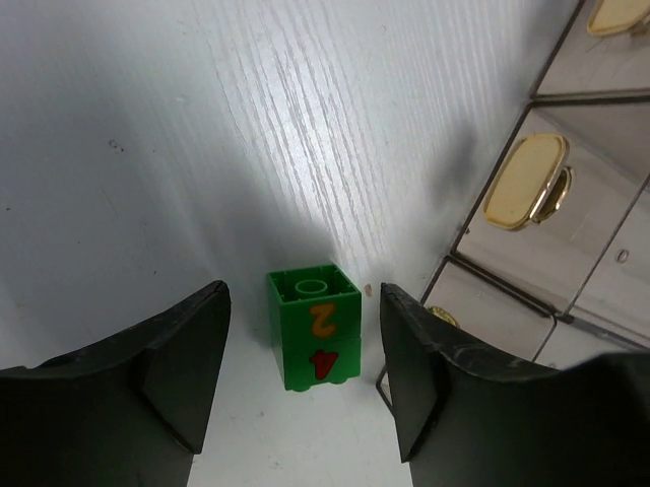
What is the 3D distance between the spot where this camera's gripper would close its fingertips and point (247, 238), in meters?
0.034

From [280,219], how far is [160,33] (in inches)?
3.10

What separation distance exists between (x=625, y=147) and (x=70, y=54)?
0.240 m

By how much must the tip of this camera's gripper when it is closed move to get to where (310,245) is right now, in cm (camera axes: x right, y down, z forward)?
(0.2, -1.8, 2.4)

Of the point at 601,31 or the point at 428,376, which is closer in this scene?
the point at 428,376

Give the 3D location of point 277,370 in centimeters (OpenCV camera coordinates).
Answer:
(-1.9, 5.8, 18.8)

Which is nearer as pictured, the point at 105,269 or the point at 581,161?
the point at 105,269

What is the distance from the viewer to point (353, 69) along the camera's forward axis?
0.510 feet

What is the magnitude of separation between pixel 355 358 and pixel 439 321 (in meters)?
0.057

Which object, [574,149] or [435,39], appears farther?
[574,149]

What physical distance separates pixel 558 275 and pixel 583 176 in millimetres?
55

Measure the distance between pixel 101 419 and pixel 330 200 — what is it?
123mm

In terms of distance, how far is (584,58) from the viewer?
159 mm

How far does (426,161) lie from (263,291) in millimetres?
91

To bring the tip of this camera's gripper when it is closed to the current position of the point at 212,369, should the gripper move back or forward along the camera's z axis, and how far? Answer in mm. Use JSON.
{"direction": "back", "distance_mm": 23}

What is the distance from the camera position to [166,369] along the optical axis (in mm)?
88

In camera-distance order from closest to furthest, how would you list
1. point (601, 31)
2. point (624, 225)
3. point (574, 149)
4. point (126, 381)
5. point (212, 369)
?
1. point (126, 381)
2. point (212, 369)
3. point (601, 31)
4. point (574, 149)
5. point (624, 225)

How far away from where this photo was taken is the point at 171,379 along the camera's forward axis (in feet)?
0.299

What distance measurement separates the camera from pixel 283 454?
0.673 feet

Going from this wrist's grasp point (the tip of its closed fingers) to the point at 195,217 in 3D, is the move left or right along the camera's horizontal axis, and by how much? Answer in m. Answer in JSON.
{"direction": "left", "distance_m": 0.042}

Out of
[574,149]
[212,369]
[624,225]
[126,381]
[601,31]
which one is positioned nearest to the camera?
[126,381]

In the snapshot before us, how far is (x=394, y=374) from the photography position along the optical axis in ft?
0.386

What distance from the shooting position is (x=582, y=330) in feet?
0.785

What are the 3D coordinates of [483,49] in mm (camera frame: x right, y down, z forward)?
(71, -84, 168)

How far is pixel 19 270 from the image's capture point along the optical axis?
14.5 cm

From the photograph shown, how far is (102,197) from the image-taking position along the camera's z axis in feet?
0.475

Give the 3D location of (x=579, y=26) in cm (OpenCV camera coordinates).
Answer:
(11.1, -9.4, 16.7)
